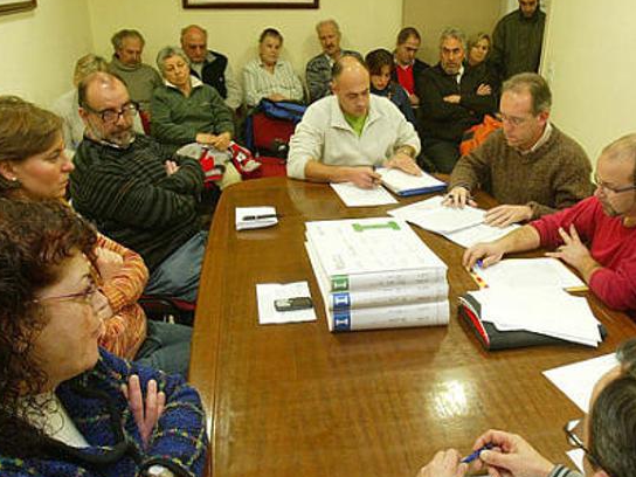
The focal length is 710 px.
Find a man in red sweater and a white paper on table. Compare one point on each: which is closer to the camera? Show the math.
Man in red sweater: at (626, 236), depth ≈ 182.3 cm
White paper on table: at (539, 312), depth ≈ 154.7 cm
Compare the depths: 154.7 < 182.3
Closer: white paper on table
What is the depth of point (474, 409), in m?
1.28
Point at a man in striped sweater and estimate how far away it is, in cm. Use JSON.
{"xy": [140, 189], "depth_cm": 212.2}
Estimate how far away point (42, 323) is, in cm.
99.1
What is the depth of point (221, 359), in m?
1.41
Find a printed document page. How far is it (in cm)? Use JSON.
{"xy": [581, 378], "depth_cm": 136.7}
